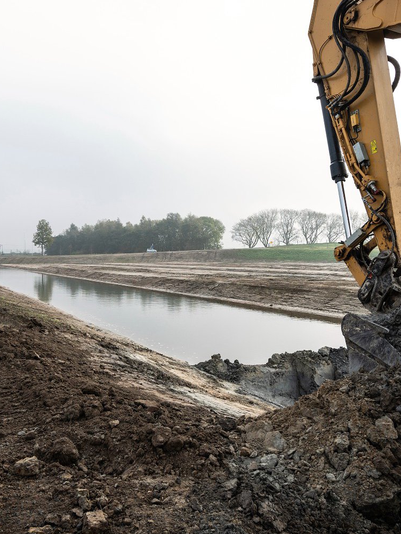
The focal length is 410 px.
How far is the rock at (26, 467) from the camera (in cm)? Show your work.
Endpoints: (11, 468), (40, 466)
True size ≈ 21.6 cm
Apparent size = √((40 - 11)² + (468 - 466)²) = 29 px
Depth = focal length × true size / apparent size = 410 × 21.6 / 29 = 305.4 cm
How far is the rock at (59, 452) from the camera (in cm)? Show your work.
Endpoints: (34, 444), (79, 455)
True size ≈ 35.5 cm
Apparent size = √((79 - 34)² + (455 - 444)²) = 46 px
Depth = focal length × true size / apparent size = 410 × 35.5 / 46 = 316.4 cm
